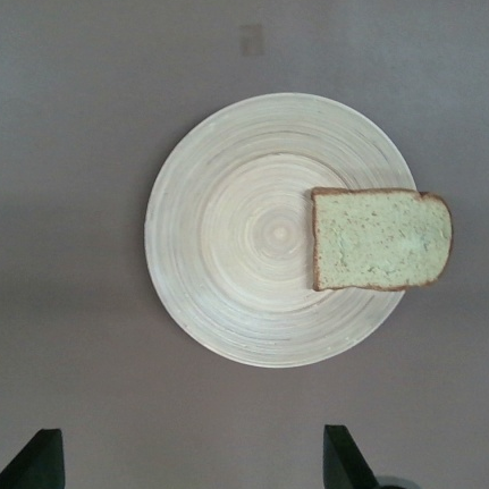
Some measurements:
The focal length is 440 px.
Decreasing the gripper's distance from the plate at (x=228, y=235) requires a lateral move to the right.
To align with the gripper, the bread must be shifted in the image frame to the left.
